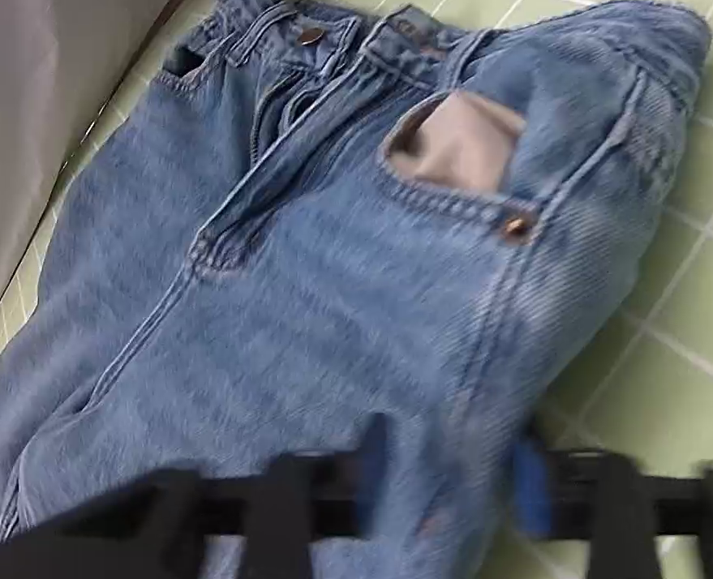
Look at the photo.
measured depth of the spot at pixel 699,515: 74 millimeters
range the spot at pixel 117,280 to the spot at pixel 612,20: 277 millimeters
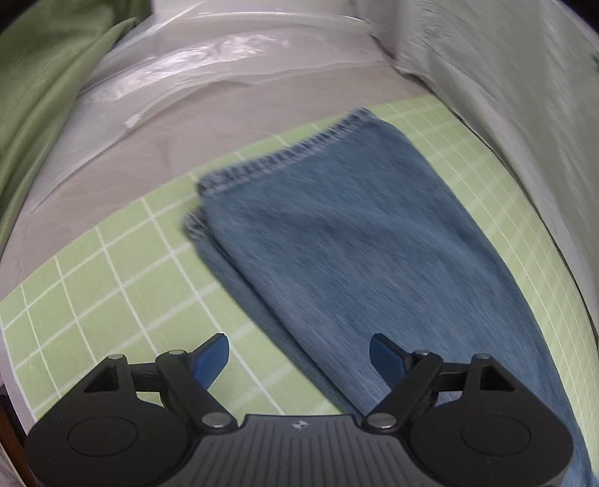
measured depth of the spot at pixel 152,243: 196 millimeters
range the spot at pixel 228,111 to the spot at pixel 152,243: 164 millimeters
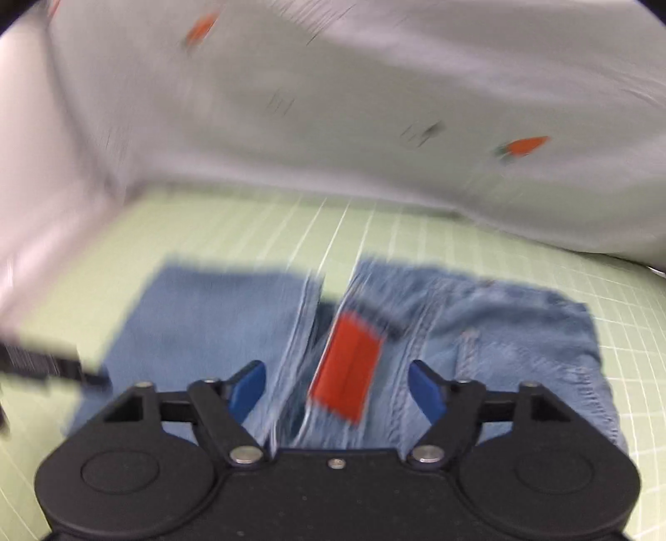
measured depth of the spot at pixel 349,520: 39 millimeters
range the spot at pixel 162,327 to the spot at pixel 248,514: 308 millimeters
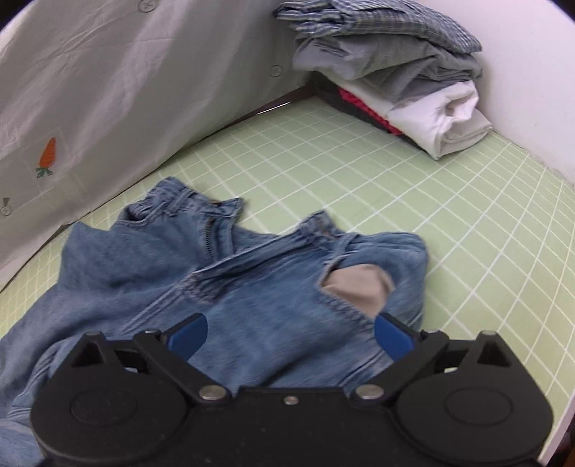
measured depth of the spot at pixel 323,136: 413 millimeters
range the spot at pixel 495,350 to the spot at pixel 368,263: 146 millimeters
